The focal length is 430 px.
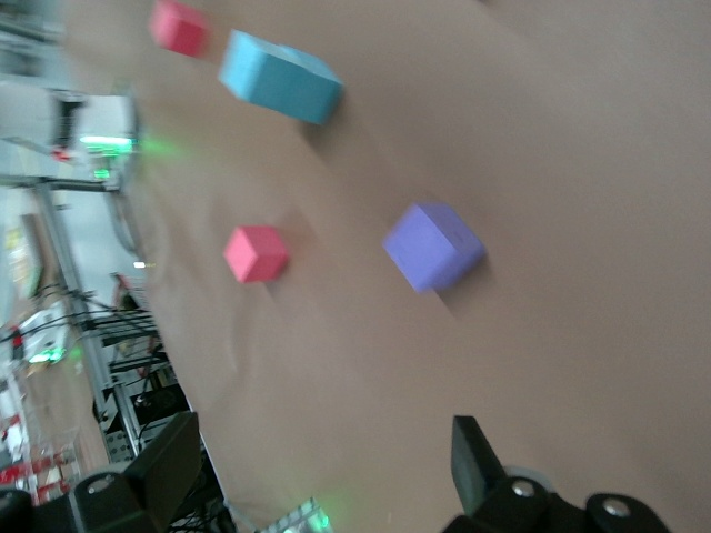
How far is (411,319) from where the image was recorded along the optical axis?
1.628 feet

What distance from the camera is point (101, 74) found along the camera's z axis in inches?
44.06

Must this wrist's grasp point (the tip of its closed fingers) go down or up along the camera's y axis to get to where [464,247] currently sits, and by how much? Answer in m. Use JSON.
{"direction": "up", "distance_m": 0.079}

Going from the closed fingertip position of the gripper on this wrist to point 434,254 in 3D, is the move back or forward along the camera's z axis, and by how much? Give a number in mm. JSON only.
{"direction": "forward", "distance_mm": 230}

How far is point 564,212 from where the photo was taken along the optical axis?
0.377 m

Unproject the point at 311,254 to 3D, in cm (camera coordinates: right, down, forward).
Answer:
(-6.6, -1.9, 60.7)

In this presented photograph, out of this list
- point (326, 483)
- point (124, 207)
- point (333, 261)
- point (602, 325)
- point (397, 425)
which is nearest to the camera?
point (602, 325)

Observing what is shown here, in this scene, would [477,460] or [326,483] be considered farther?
[326,483]

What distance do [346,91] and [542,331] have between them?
0.370 meters

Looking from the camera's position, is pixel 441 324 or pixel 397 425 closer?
pixel 441 324

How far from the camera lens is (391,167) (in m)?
0.502

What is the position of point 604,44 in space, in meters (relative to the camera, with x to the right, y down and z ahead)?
(0.201, -0.182, 0.347)

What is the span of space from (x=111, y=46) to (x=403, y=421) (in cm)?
114.2

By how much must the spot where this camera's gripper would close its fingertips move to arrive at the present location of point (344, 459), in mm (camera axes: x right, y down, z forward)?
(-7, 202, 423)

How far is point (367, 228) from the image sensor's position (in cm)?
53.3

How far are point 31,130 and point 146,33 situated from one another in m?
0.315

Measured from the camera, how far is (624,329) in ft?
1.150

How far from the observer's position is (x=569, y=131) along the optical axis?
370mm

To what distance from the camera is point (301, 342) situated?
24.90 inches

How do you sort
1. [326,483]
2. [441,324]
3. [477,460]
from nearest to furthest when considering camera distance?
[477,460]
[441,324]
[326,483]

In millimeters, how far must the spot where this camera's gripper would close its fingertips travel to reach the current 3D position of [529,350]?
298

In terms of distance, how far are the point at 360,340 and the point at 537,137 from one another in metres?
0.312

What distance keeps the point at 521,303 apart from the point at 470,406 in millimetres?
126

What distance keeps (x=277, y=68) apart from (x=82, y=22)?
1.082 metres

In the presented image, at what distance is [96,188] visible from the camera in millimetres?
1122

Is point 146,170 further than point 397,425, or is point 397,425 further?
point 146,170

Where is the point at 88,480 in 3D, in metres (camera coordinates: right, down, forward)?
(-0.067, 0.053, 0.105)
